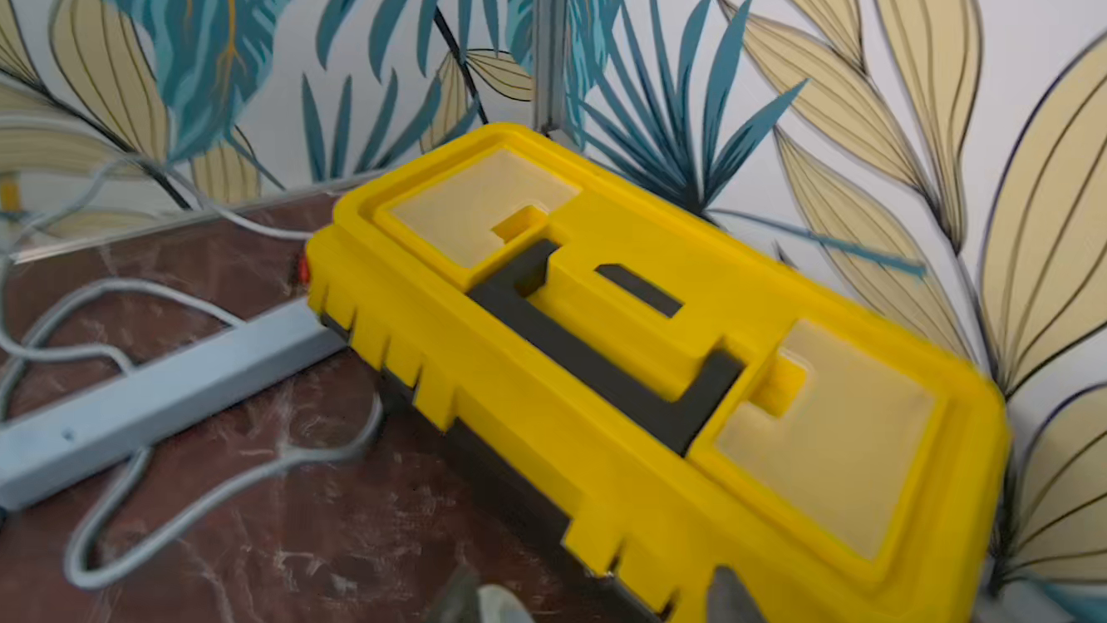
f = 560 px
Question: How wide does the yellow toolbox at <671, 391> measure? No need to be exact.
Answer: 172 mm

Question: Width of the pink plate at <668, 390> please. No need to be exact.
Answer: No pink plate in view, so I can't say.

